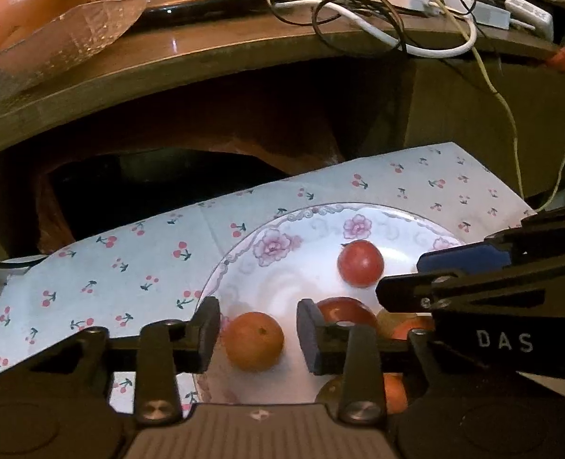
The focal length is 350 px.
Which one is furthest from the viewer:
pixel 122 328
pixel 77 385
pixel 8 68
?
pixel 122 328

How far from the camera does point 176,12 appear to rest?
0.266 metres

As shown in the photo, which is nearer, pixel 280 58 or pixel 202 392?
pixel 202 392

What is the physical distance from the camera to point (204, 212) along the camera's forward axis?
0.277 m

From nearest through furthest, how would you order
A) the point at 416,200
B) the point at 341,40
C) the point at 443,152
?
the point at 341,40
the point at 416,200
the point at 443,152

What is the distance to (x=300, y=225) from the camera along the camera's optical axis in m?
0.228

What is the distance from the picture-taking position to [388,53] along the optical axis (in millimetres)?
243

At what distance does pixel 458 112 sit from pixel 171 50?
0.966 feet

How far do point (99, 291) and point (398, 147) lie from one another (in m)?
0.313

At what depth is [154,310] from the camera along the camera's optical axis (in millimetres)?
216

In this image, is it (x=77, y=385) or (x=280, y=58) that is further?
(x=280, y=58)

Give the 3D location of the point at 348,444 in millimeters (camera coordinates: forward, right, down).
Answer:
(50, 11, 36)

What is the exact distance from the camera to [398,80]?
1.027ft

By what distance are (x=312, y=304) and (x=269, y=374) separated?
6.3 cm

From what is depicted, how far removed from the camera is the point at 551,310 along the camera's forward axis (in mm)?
65

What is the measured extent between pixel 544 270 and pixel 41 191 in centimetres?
34.0

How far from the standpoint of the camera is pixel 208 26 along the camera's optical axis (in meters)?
0.251

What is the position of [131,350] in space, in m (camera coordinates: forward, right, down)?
(0.092, -0.044, 0.036)

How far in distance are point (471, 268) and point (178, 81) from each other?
0.658ft

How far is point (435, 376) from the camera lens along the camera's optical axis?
7.0 cm

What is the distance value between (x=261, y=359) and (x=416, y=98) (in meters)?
0.279

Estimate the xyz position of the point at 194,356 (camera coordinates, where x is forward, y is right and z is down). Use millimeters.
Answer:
(104, -28, 41)

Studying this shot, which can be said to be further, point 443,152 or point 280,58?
point 443,152
